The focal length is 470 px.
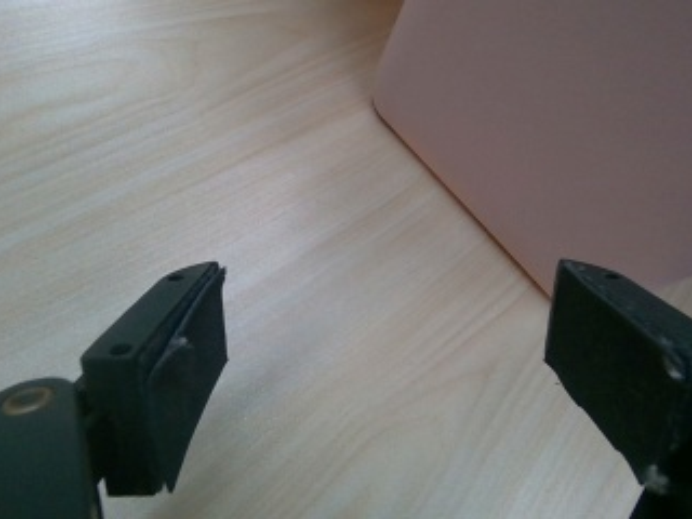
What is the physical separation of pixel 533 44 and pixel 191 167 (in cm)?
13.6

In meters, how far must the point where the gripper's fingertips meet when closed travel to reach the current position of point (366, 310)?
0.075

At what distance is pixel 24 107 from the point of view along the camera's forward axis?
17.5cm

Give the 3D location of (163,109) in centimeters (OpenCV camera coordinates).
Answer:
(-7.7, -6.3, 19.5)

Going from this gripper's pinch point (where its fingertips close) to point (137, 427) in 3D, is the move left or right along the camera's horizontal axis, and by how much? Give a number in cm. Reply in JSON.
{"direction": "left", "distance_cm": 3.9}

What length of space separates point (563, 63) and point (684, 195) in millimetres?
59

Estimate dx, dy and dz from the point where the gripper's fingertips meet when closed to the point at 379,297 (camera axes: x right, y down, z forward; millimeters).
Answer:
(5, 8, 79)

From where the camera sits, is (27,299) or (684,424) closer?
(684,424)

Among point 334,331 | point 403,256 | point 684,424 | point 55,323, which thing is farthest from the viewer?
point 403,256

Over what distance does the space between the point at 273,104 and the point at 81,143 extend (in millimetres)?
83

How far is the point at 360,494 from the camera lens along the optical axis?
0.158m

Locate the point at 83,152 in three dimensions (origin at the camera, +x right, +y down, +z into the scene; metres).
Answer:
(-0.099, -0.040, 0.175)

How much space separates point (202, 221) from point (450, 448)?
5.01 inches

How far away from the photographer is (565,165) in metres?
0.178

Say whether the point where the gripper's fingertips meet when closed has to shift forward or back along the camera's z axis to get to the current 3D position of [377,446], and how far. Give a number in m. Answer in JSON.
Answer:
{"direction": "forward", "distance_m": 0.053}

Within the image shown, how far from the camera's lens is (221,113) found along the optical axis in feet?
0.670

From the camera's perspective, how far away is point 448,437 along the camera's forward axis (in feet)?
0.580

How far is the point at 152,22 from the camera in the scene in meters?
0.213

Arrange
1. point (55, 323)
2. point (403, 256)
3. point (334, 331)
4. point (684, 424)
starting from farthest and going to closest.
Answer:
point (403, 256) > point (334, 331) > point (55, 323) > point (684, 424)

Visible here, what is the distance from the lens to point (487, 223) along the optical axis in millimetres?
220

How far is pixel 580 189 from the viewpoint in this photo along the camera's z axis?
0.178m

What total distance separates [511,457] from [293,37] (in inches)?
8.61

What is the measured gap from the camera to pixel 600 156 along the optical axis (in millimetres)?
167

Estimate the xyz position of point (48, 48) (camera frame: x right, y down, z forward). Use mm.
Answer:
(-122, -86, 189)

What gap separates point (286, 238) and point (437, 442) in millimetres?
97

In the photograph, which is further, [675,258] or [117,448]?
[675,258]

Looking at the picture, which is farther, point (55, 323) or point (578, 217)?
point (578, 217)
